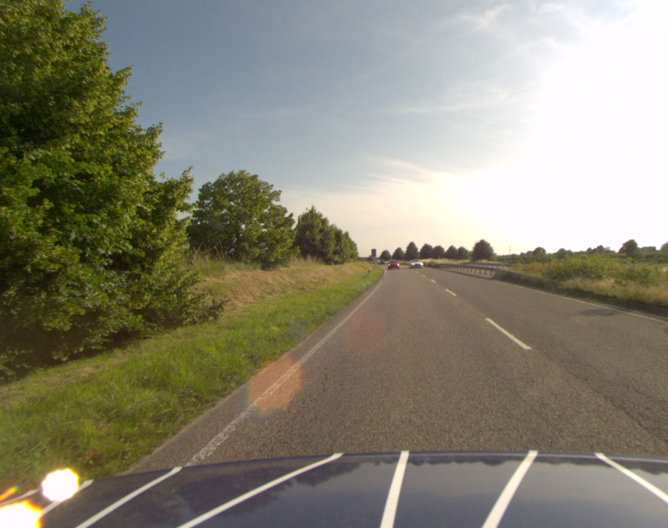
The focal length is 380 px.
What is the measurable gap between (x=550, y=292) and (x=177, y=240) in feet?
45.3

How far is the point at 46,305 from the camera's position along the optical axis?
671cm

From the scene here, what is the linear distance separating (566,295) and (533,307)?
10.6 ft

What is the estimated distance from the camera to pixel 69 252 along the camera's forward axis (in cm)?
777

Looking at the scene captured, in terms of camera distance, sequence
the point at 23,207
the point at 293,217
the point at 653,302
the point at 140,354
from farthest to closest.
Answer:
the point at 293,217 → the point at 653,302 → the point at 140,354 → the point at 23,207

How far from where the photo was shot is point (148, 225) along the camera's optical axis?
1042 cm

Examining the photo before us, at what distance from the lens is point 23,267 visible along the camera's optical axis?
19.4 feet

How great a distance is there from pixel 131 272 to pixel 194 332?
2069 millimetres

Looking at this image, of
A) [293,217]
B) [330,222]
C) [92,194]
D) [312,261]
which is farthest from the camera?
[330,222]

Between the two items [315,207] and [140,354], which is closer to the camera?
[140,354]

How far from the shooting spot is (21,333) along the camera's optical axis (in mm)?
6302

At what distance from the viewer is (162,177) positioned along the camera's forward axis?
36.6 feet

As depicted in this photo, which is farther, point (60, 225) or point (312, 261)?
point (312, 261)

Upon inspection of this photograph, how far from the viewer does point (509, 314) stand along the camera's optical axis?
390 inches

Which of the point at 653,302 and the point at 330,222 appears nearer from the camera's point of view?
the point at 653,302

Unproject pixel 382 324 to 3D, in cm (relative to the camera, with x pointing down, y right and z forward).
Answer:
(157, 134, 979)

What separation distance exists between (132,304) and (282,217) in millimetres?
13480

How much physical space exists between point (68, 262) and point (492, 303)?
37.3 feet

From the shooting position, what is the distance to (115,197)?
7558 mm

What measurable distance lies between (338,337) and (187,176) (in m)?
5.72

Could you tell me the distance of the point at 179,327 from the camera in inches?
393

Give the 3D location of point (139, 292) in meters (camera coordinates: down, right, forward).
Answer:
(0.69, -4.51, 10.25)

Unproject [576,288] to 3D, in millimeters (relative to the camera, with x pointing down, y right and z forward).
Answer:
(943, 9082, 12707)
